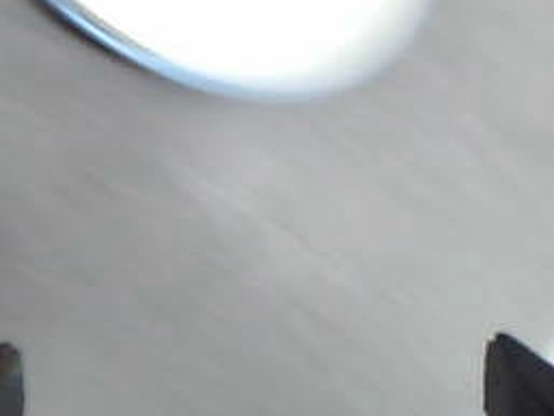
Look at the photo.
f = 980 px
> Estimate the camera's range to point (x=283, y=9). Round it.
42 centimetres.
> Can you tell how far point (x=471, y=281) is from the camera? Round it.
43 centimetres.
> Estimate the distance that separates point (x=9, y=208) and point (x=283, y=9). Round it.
15 centimetres.
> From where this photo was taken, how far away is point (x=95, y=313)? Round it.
35 centimetres.
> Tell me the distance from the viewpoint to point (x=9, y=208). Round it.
34 centimetres.
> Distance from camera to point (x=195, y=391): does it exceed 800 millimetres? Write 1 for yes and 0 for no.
0
